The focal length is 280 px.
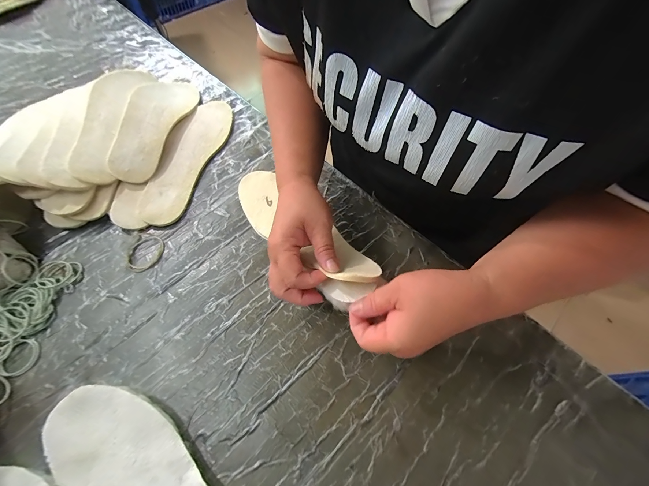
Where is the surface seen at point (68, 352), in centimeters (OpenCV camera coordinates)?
(-30.6, 13.1, 33.0)

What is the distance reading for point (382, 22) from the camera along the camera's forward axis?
0.196 m

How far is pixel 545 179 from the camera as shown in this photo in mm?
205

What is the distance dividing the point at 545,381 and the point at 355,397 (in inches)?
8.31

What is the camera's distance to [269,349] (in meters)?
0.331

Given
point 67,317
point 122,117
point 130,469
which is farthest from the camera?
point 122,117

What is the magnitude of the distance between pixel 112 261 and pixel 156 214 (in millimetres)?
87

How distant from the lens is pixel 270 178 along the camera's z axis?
1.389ft

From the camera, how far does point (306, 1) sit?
0.767ft

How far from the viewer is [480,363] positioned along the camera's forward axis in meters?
0.316

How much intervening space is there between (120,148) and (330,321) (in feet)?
1.358

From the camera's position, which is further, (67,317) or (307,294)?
(67,317)

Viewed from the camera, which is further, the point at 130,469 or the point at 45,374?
the point at 45,374

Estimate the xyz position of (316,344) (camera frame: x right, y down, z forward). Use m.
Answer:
(-0.009, 0.123, 0.333)

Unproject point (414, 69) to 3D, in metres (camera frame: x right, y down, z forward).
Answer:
(0.065, -0.125, 0.198)

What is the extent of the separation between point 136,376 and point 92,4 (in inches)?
39.20

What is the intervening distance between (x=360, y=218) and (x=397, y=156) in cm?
16.4

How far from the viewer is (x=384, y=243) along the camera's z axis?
0.392 m

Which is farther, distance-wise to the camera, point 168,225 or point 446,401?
point 168,225

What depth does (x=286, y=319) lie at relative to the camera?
34.7cm

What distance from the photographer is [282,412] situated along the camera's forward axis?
30.0 cm

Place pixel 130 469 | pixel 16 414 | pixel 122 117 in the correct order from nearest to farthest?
pixel 130 469
pixel 16 414
pixel 122 117

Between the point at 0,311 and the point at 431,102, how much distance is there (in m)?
0.514
